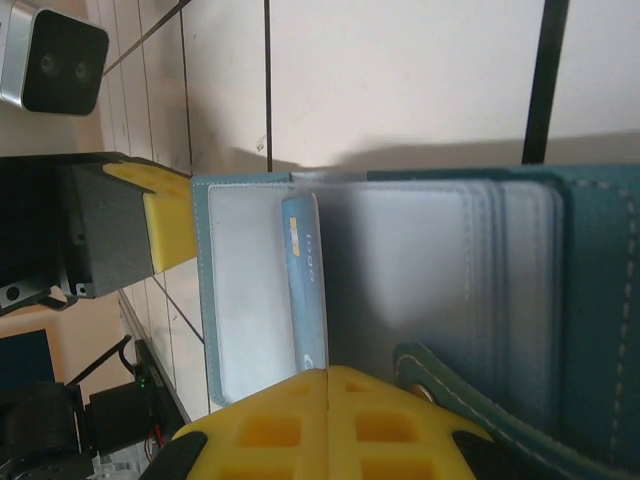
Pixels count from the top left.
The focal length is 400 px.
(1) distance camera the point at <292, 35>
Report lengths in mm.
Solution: 125 mm
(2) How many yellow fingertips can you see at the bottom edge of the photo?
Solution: There are two yellow fingertips at the bottom edge.
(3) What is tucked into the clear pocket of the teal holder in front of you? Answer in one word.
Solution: Card
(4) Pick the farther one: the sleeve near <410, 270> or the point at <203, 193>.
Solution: the point at <203, 193>
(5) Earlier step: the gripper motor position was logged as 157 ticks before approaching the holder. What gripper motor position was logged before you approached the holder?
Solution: The logged gripper motor position was 157 ticks.
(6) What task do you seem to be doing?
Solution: Handling a card in a holder
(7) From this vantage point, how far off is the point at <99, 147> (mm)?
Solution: 573 mm
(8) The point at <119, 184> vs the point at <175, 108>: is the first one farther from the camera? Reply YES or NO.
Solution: NO
